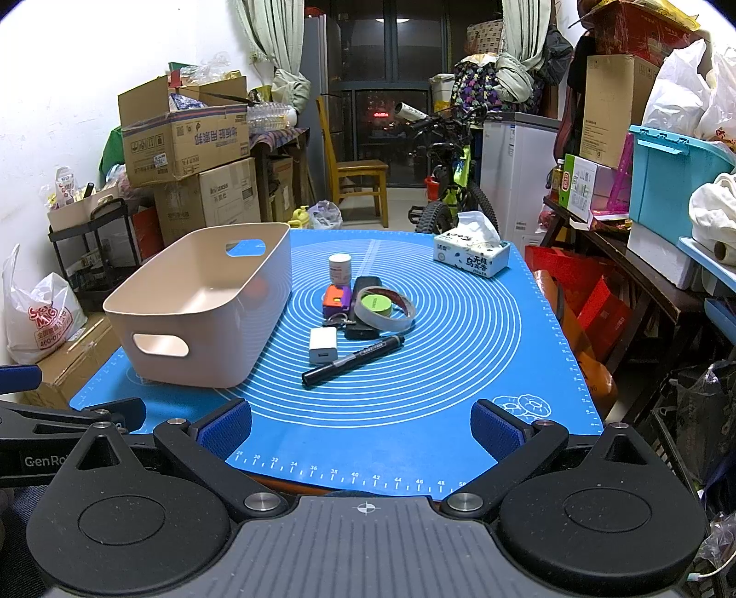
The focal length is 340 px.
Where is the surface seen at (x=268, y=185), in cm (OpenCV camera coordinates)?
(-49.4, -71.1, 161.6)

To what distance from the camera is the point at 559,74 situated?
1.441 meters

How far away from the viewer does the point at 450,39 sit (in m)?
2.359

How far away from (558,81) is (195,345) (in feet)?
7.800

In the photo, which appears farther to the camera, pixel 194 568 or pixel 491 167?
pixel 491 167

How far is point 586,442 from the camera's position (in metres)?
0.077

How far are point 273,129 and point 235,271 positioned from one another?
118.3 cm

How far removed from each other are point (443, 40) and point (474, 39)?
666 mm

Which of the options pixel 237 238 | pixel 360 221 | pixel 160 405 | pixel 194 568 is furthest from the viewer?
pixel 360 221

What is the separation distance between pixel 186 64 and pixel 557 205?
2.240m

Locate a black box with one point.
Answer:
(370, 280)

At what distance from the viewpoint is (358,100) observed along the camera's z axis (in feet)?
9.303

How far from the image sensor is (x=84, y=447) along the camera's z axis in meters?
0.063

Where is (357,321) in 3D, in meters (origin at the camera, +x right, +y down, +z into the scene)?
(-0.011, -0.004, 0.494)

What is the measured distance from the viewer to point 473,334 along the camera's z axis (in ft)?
1.579

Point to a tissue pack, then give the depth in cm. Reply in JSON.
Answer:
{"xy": [472, 258], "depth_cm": 63.4}

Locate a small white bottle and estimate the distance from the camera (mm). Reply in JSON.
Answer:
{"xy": [339, 268], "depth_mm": 565}

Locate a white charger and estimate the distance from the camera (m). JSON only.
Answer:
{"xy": [323, 345], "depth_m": 0.433}

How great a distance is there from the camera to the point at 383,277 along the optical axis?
2.120 feet

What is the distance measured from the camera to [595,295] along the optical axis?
2.950ft

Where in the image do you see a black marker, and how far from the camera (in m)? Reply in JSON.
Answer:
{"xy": [353, 360], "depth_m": 0.424}

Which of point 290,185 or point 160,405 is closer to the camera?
point 160,405
